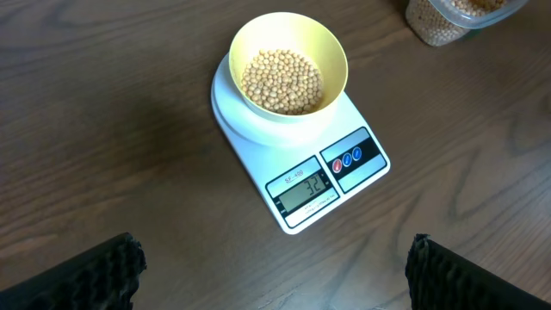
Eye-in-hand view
In the pointing direction, the distance still to close between the jaws and the white scale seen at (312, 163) is 21 cm.
The left/right displacement of the white scale relative to the tool tip is 4 cm to the right.
Along the camera's viewing axis, the display is 31 cm out.
Taken left-right from the claw, the display is located 4 cm to the right.
